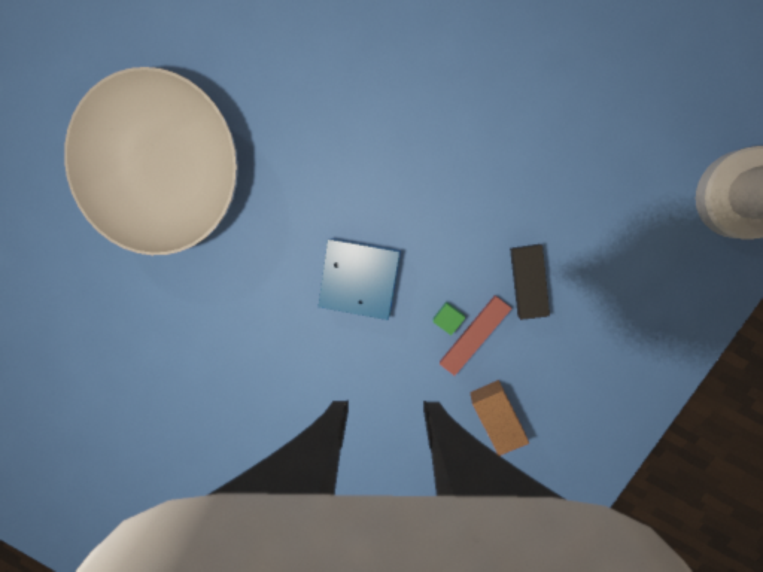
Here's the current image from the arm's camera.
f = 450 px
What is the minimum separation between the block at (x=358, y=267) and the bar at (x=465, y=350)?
~78mm
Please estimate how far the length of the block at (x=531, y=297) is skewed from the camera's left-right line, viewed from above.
~81°
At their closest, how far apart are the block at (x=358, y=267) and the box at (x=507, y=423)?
~129mm
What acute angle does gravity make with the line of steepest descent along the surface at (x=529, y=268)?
~90°
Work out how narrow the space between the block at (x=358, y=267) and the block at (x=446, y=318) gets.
~49mm
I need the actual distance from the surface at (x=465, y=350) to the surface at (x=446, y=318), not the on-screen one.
~45mm
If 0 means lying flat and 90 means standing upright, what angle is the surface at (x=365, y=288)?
~0°
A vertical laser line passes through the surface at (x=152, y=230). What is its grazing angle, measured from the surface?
~48°
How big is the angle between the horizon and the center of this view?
~79°
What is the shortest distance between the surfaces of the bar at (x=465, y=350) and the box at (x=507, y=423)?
~29mm
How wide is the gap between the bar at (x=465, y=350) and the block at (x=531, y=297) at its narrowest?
~7mm
